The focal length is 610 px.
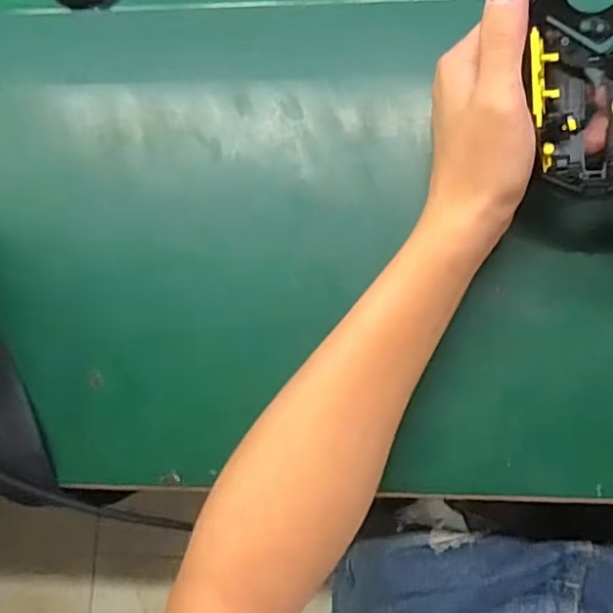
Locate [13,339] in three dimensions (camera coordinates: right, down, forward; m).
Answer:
(-0.176, 0.019, 0.400)

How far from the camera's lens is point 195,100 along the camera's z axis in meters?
0.38

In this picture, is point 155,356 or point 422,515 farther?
point 422,515

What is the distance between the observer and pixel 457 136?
0.28 m

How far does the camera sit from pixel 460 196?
0.28 m

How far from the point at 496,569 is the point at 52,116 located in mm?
434

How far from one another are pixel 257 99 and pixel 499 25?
167mm

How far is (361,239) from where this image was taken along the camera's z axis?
362mm

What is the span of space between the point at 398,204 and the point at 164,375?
174 millimetres

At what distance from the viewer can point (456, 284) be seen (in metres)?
0.30

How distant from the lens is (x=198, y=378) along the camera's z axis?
379mm

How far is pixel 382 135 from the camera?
0.36 meters

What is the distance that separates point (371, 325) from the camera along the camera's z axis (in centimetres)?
30.3

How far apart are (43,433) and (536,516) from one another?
383 millimetres

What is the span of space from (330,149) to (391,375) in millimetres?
147

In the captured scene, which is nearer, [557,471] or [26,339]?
[557,471]

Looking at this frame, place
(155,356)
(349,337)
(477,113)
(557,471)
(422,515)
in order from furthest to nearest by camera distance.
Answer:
(422,515) > (155,356) > (557,471) > (349,337) > (477,113)

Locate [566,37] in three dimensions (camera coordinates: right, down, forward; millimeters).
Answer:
(128, -132, 279)

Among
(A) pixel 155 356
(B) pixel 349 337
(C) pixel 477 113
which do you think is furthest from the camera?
(A) pixel 155 356

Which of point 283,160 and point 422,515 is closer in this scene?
point 283,160

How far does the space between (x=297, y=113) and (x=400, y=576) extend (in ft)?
1.13

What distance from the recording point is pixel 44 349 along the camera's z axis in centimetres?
39.6

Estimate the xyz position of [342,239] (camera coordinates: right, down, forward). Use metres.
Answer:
(0.023, -0.041, 0.364)
